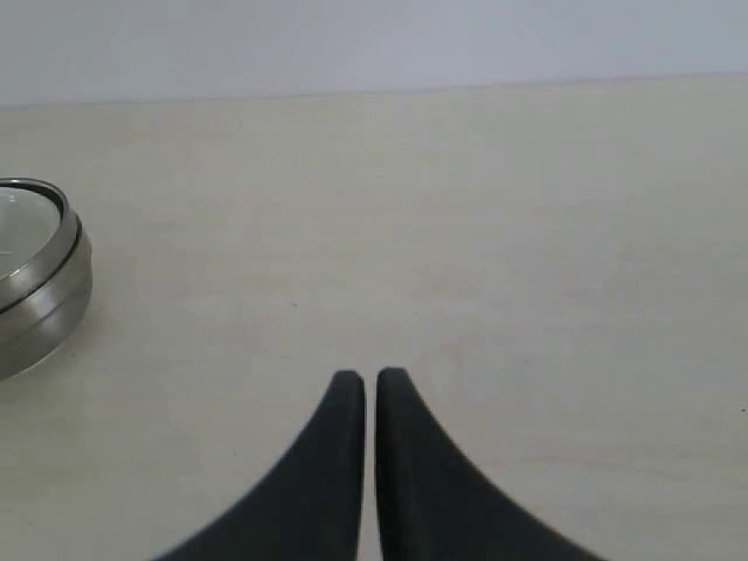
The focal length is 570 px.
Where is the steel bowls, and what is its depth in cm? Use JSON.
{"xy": [47, 299], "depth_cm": 33.1}
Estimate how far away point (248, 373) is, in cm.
34.0
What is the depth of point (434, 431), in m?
0.091
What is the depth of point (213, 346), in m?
0.359
